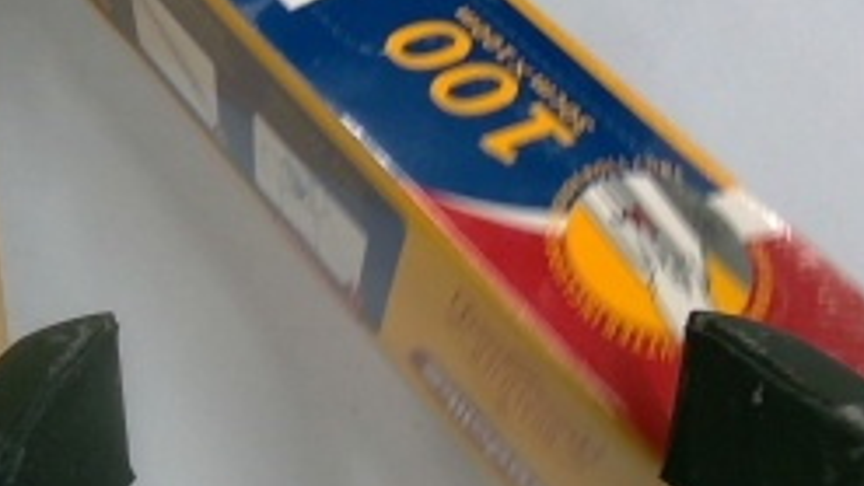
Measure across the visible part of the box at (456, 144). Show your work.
Physical size ≈ 7.4 cm
Edge pixels: (315, 264), (574, 45)
Apparent size = sqrt((574 - 315)^2 + (264 - 45)^2) = 339 px
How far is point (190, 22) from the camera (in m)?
0.175
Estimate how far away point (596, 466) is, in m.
0.122
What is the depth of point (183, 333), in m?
0.234
